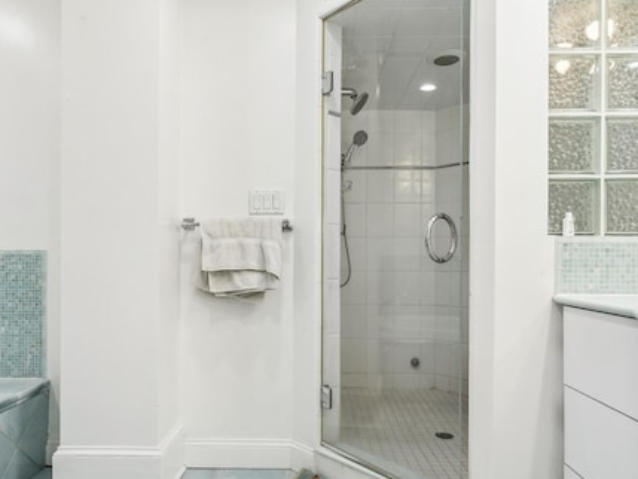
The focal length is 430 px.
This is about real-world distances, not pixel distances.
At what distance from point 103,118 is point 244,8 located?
83 cm

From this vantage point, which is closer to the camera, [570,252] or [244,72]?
[570,252]

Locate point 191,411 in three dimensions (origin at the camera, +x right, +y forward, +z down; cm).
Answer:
(-58, 190, 78)

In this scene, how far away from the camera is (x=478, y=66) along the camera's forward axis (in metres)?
1.39

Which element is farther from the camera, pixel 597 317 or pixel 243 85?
pixel 243 85

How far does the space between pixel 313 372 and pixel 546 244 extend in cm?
104

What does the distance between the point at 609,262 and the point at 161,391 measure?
1.64 metres

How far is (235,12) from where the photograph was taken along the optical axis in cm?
203

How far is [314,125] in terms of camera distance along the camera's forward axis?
1.90 metres

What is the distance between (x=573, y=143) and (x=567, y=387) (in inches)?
30.3

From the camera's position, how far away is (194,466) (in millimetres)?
1867

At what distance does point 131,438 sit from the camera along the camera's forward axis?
1611 mm

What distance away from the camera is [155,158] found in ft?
5.55

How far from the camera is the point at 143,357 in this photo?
1.63 meters

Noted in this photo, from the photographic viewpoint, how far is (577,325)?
122cm

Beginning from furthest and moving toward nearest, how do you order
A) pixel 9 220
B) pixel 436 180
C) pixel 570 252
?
pixel 9 220 > pixel 436 180 > pixel 570 252

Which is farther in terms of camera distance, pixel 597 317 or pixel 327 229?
pixel 327 229

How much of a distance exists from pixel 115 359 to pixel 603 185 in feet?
5.98

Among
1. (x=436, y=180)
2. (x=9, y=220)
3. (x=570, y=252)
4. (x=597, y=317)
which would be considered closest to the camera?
(x=597, y=317)

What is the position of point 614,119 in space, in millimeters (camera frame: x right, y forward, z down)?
(951, 1441, -380)

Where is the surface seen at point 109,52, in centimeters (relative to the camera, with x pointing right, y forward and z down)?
(-81, 171, -71)

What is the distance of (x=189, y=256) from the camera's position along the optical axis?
1.94 metres

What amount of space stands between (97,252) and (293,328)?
0.86 metres
